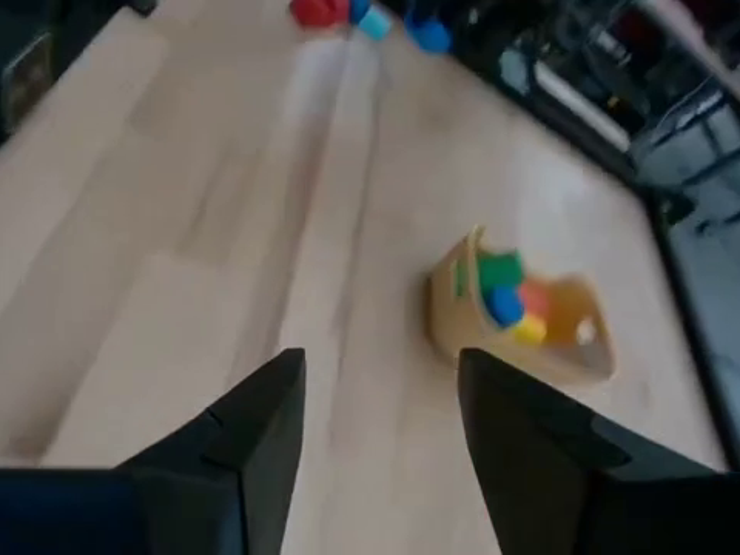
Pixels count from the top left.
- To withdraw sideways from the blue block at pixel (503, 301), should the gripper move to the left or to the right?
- left
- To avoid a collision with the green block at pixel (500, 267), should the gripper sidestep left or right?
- left
